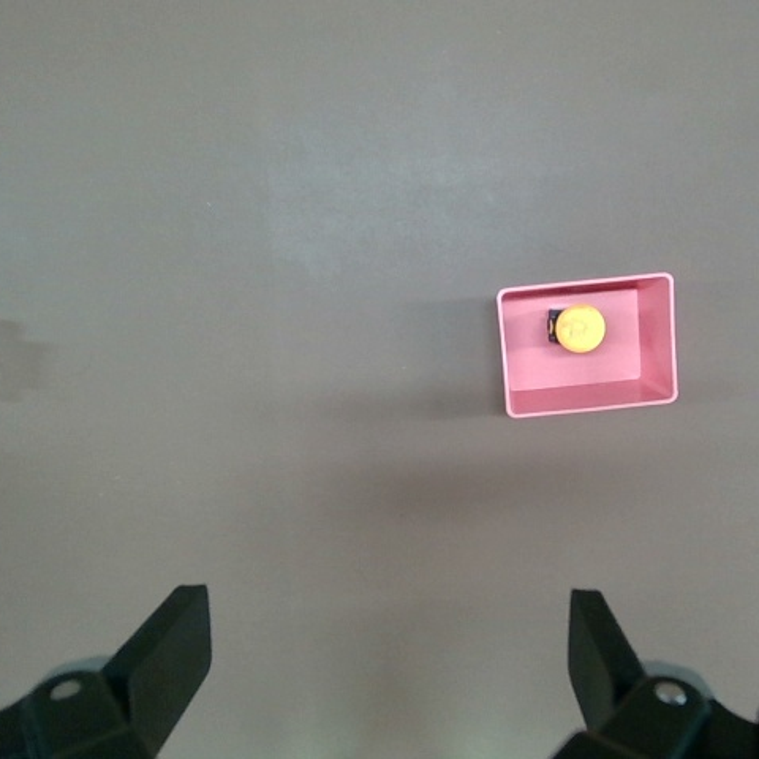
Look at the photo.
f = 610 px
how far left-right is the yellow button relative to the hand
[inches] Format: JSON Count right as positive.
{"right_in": 5.1}

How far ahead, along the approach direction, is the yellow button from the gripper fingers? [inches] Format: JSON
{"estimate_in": 13.1}

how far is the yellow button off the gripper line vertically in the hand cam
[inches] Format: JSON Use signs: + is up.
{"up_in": 2.5}

